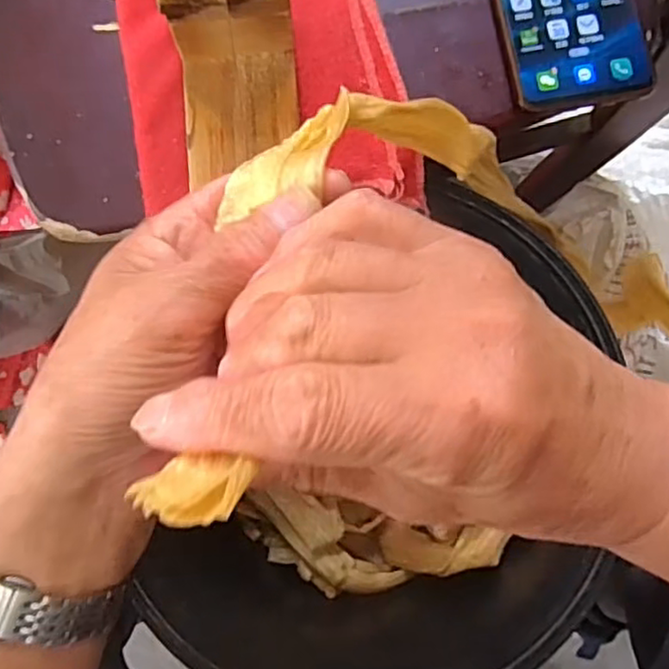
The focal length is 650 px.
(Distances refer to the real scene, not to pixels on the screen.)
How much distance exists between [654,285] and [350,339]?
0.452 meters

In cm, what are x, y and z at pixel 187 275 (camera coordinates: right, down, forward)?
(-4.6, -1.9, 20.1)

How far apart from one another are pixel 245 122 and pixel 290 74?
1.44 inches

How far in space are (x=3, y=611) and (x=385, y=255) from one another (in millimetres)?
170

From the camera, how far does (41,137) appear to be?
358 millimetres

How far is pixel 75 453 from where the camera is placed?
0.207 meters

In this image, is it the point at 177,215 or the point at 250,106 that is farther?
the point at 250,106

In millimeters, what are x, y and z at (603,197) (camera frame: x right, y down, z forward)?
(216, -114, 530)

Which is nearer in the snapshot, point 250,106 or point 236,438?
point 236,438

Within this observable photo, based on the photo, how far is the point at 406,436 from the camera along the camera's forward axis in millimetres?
153

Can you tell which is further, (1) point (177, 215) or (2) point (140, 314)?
(1) point (177, 215)

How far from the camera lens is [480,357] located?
15.7 centimetres

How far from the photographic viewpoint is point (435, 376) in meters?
0.155

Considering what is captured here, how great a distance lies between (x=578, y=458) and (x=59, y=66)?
344 millimetres

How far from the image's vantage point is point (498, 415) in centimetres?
15.1

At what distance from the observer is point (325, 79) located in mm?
357

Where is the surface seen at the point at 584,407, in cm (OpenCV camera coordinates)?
(6.4, 1.8, 17.3)

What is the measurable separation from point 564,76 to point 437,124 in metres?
0.091

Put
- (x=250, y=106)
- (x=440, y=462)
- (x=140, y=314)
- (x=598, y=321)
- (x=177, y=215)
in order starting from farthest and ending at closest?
(x=598, y=321) → (x=250, y=106) → (x=177, y=215) → (x=140, y=314) → (x=440, y=462)

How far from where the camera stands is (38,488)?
0.692 ft

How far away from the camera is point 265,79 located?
0.341 m

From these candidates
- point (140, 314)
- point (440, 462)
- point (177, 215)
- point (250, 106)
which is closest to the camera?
point (440, 462)

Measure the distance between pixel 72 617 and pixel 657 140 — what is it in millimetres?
797
